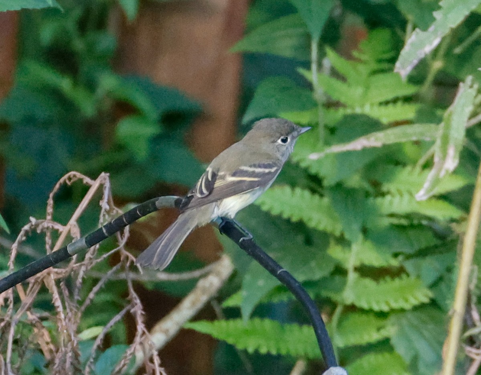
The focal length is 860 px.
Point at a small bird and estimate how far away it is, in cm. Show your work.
Pixel: (227, 185)
Opposite edges: (142, 266), (292, 122)
Span in the image = sqrt((292 - 142)**2 + (266 - 122)**2) = 208 px
Physical span ~ 12.5 cm
Distance = focal length * physical span / span in the image = 860 * 12.5 / 208 = 51.7 cm
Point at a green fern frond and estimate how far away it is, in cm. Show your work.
Pixel: (263, 336)
Opposite edges: (185, 325), (318, 346)
Span in the image = sqrt((318 - 185)**2 + (346 - 325)**2) = 135 px
Physical span ~ 7.9 cm
Distance = focal length * physical span / span in the image = 860 * 7.9 / 135 = 50.3 cm
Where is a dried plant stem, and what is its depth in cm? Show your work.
Pixel: (188, 307)
Opposite edges: (135, 367), (231, 262)
Span in the image = sqrt((231 - 135)**2 + (367 - 262)**2) = 142 px
Physical span ~ 9.9 cm
Distance = focal length * physical span / span in the image = 860 * 9.9 / 142 = 60.0 cm
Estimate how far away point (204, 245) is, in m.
0.67
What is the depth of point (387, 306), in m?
0.49
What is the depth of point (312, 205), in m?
0.50
